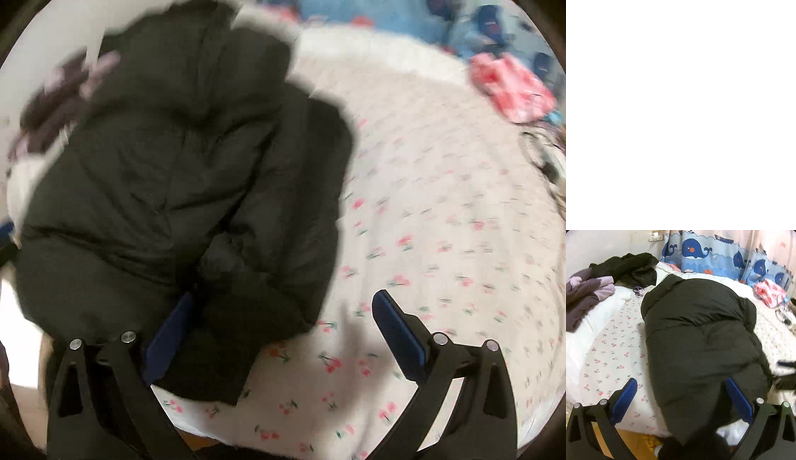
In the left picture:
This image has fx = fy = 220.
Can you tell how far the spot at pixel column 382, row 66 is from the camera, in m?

From the lens, the spot at pixel column 382, row 66 is about 0.440 metres away.

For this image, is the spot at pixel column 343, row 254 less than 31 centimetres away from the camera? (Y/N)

Y

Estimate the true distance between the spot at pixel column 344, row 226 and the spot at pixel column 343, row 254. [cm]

The actual distance between the spot at pixel column 344, row 226 and the spot at pixel column 343, row 254 is close to 2.8 centimetres.

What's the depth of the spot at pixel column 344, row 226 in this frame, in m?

Looking through the camera, the spot at pixel column 344, row 226 is about 0.188 metres away.

